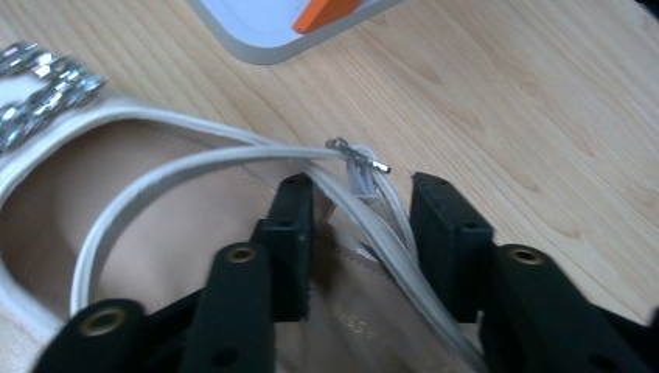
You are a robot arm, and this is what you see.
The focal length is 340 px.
What distance separates point (x=641, y=52) from the camera?
272 mm
quick q: point (x=603, y=193) farther from cam than point (x=27, y=303)?
yes
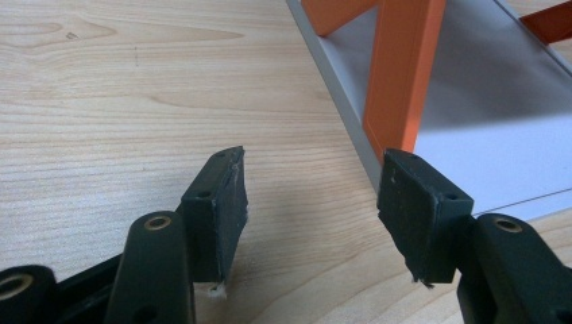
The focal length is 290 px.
What distance separates point (x=541, y=257) from the camera?
57 mm
quick q: point (x=201, y=99) farther from cam than point (x=73, y=203)?
yes
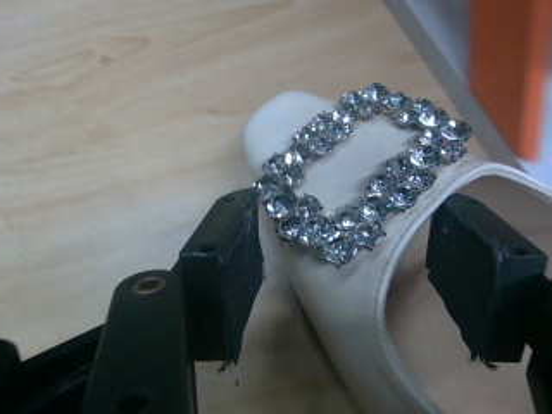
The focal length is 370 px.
What distance separates point (x=156, y=61) from the camera?
176 mm
quick q: point (x=456, y=252) farther from cam than point (x=6, y=183)?
no
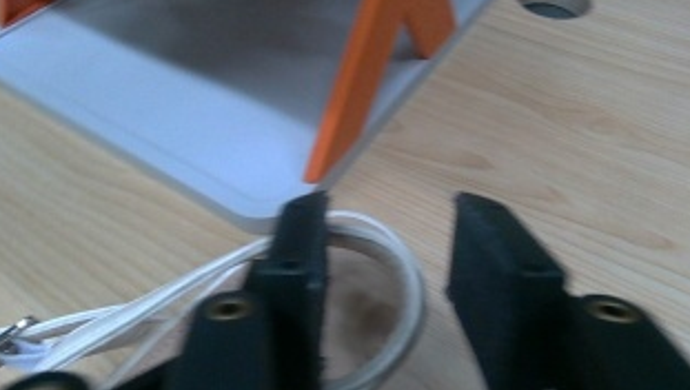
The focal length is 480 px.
What distance separates point (x=300, y=165) from the camera?
227 mm
quick q: point (x=154, y=233) farther from cam than point (x=484, y=52)?
no
